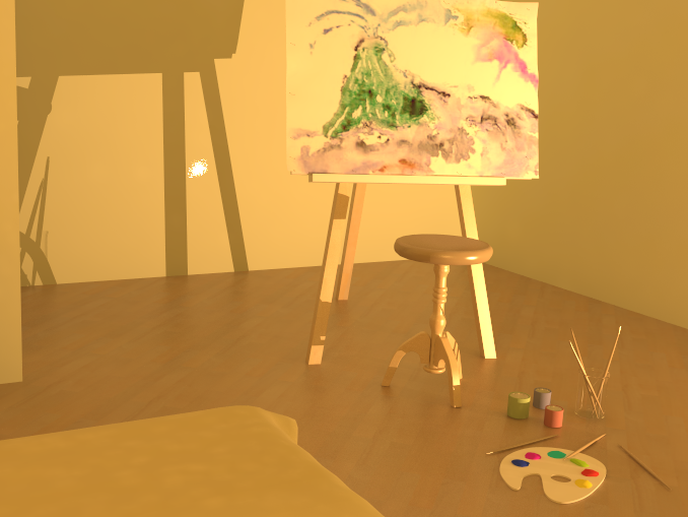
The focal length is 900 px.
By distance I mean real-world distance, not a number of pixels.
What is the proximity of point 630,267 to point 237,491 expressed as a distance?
3.54 m

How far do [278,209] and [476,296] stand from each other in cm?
174

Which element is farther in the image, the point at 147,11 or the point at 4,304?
the point at 147,11

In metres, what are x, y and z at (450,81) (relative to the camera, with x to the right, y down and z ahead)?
(0.42, -0.70, 3.59)

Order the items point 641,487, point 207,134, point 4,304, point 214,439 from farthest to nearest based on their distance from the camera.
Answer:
point 207,134 → point 4,304 → point 641,487 → point 214,439

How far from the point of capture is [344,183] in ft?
11.6

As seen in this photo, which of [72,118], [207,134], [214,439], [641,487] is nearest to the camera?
[214,439]

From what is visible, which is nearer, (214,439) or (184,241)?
(214,439)

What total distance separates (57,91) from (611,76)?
280 centimetres

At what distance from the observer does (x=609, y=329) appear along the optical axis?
4.26 meters

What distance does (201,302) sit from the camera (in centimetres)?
436

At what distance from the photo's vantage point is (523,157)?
145 inches

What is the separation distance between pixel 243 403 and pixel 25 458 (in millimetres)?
1501

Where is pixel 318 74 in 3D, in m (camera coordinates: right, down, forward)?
(-0.10, -0.71, 3.45)

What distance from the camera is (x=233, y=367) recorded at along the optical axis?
344cm

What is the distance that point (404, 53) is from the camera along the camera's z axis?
3546 millimetres

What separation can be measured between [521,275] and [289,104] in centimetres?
239

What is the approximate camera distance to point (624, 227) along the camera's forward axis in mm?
4646

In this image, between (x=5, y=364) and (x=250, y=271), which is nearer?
(x=5, y=364)

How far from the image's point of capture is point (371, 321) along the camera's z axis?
4179 mm

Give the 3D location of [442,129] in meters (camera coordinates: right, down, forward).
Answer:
(0.39, -0.51, 3.58)

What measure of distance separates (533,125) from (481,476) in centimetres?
164

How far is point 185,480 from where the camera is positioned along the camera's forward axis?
1540 mm
